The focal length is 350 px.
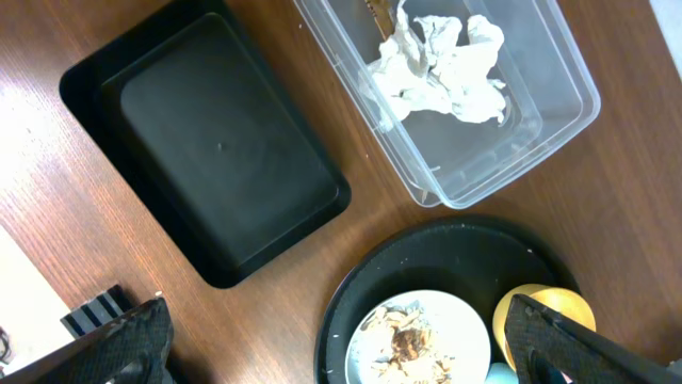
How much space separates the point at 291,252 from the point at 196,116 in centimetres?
19.0

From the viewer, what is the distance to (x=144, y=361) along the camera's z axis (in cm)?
8.3

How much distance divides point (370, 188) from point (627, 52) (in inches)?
14.91

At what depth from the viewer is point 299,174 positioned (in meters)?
0.408

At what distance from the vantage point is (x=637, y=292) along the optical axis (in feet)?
1.583

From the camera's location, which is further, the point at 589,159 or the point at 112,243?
the point at 589,159

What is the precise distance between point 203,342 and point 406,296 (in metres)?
0.254

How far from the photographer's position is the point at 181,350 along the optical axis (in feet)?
1.362

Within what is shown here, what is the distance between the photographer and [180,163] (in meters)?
0.391

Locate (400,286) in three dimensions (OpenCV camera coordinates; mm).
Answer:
(73, 117, 435)

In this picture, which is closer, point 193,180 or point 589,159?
point 193,180

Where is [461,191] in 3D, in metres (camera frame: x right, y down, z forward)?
(0.145, -0.002, 0.418)

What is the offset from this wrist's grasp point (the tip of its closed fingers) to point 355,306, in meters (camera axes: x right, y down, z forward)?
(0.017, 0.107, 0.336)

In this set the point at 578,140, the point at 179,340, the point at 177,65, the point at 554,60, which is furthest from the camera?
the point at 578,140

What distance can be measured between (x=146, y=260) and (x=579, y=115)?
0.490m

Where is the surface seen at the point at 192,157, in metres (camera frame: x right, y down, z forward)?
(-0.170, -0.041, 0.392)

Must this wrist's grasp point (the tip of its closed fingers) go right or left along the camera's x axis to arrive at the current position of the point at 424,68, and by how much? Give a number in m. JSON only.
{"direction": "right", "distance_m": 0.089}

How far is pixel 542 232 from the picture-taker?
455 mm

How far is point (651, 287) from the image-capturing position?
1.588 ft

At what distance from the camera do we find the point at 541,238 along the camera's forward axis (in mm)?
456

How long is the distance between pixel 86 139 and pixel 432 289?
440mm

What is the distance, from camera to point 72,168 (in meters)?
0.379

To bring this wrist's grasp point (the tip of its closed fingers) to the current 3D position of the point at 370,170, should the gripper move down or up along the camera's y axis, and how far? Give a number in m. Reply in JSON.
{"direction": "up", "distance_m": 0.062}

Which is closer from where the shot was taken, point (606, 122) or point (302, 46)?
point (302, 46)

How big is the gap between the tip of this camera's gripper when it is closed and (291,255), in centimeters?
33.1

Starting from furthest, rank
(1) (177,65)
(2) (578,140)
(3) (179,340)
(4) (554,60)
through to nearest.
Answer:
(2) (578,140), (3) (179,340), (1) (177,65), (4) (554,60)

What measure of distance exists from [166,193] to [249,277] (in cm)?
13.7
